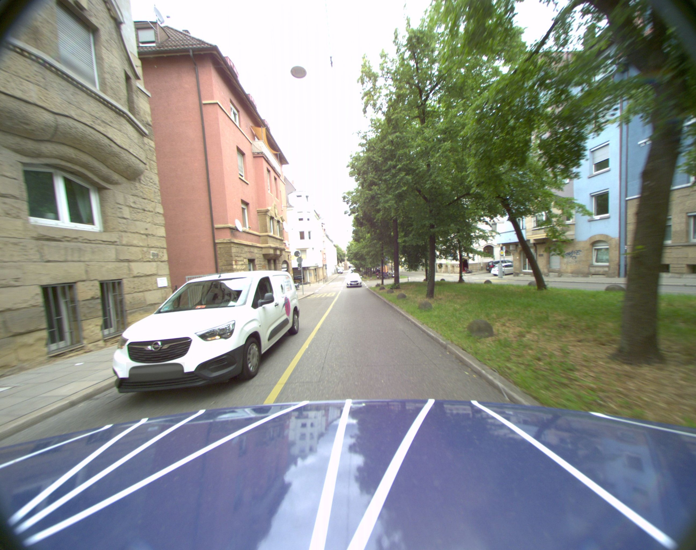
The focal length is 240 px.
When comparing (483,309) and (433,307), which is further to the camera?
(433,307)

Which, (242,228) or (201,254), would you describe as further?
(242,228)

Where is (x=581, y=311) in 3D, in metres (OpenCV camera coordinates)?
(6.17, 0.89, 6.49)

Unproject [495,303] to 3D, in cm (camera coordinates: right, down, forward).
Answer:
(509, 90, 852)

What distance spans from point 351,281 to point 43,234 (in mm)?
24708

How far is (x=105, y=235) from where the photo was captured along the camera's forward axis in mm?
6624

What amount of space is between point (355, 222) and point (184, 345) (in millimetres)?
19433

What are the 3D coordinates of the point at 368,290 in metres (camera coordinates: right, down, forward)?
(1.89, 1.27, 24.86)

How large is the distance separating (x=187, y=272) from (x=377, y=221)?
42.7ft

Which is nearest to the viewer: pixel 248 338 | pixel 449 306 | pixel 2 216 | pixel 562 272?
pixel 248 338

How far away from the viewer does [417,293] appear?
14775 millimetres

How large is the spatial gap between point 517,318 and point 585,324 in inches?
50.0

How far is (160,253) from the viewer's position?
8352 mm

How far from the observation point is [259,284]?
194 inches

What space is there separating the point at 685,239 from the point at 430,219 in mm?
15539

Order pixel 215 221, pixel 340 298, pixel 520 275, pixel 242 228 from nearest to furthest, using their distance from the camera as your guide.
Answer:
pixel 215 221
pixel 242 228
pixel 340 298
pixel 520 275

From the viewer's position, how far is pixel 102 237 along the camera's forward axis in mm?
6585

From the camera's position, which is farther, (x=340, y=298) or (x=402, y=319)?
(x=340, y=298)

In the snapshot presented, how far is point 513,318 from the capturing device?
247 inches

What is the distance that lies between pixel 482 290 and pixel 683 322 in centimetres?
753

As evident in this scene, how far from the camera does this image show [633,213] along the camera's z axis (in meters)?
15.8

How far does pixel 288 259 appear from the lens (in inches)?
1002

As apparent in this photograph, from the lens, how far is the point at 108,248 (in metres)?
6.58
